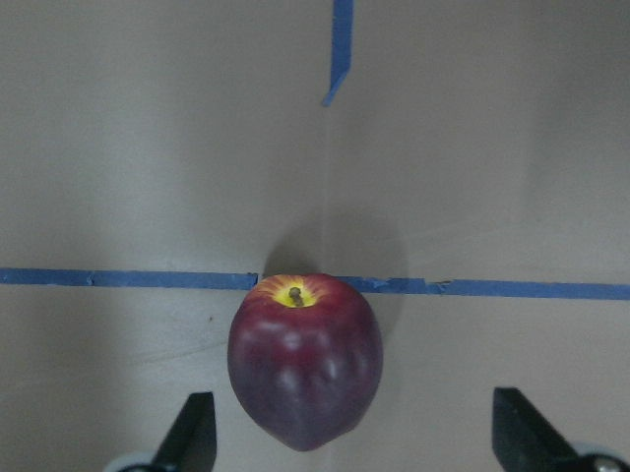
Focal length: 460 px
### Which way, and how far, should the hand shift sideways to be centered on the red apple?
left 17 millimetres

### how far till the fingertips are even with the red apple
43 millimetres

